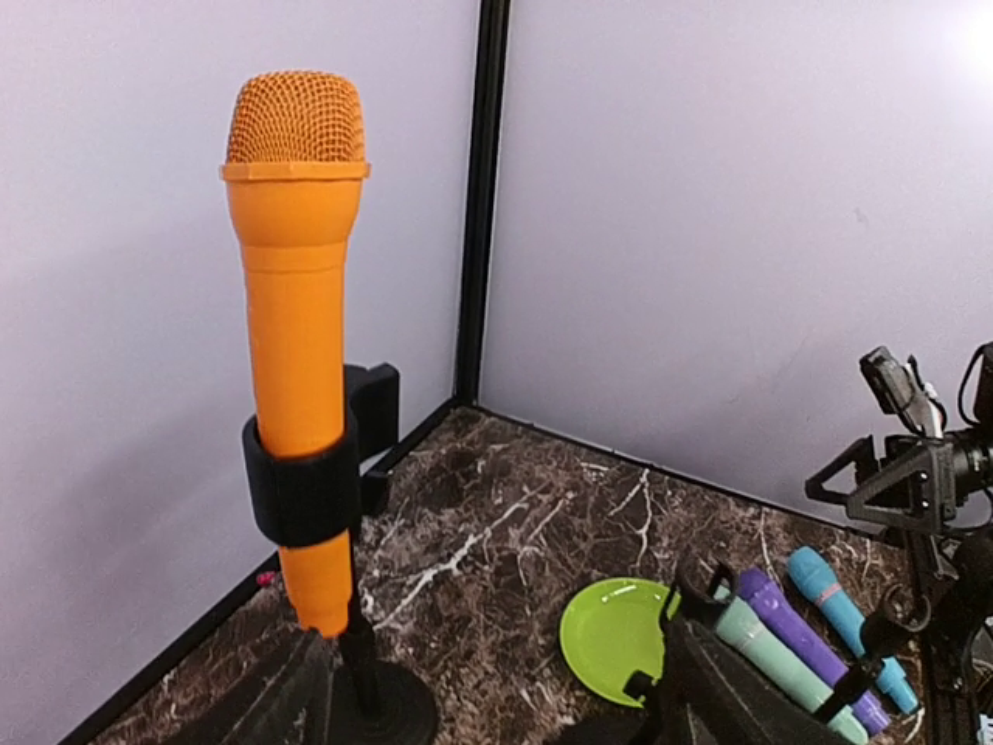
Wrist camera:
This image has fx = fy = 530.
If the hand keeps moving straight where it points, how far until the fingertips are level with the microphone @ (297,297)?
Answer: 92 millimetres
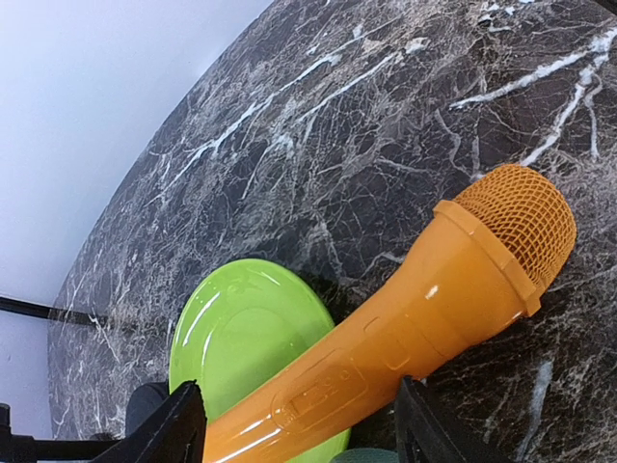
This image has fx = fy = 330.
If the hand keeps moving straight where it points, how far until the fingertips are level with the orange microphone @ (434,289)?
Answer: 14 millimetres
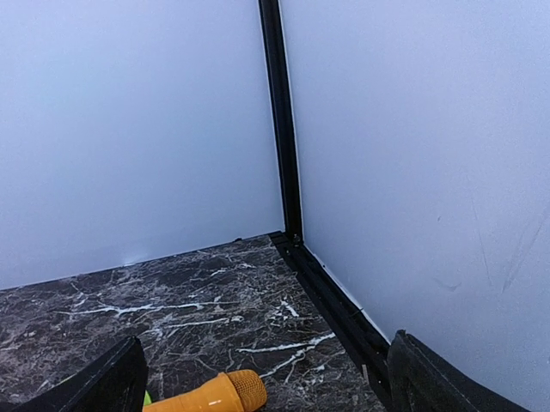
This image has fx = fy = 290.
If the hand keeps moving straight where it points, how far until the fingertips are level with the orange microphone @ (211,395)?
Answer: 64 millimetres
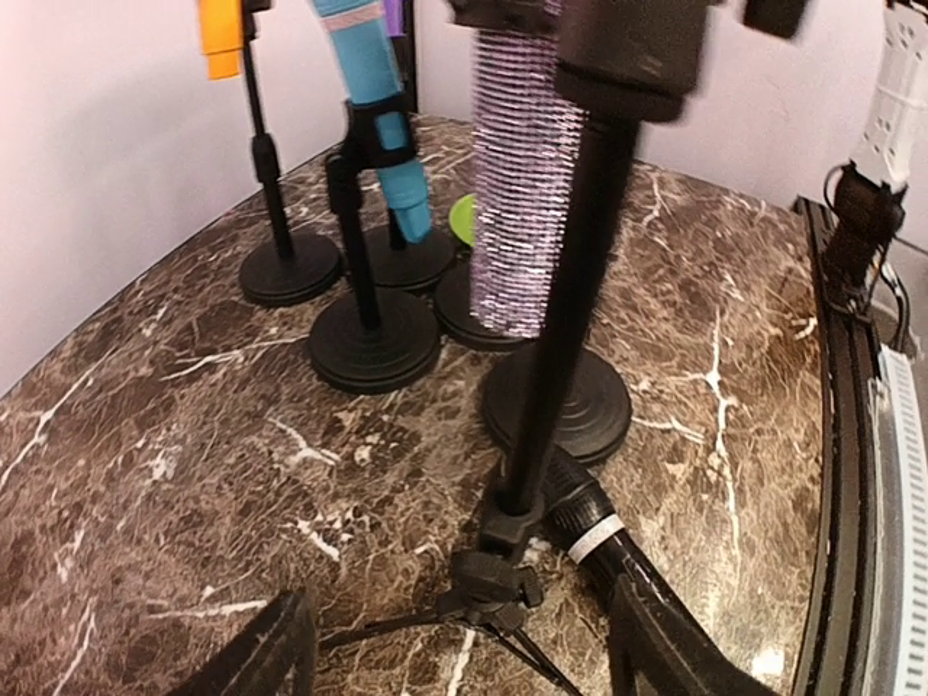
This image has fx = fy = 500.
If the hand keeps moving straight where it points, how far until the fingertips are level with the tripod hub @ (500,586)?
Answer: 32 millimetres
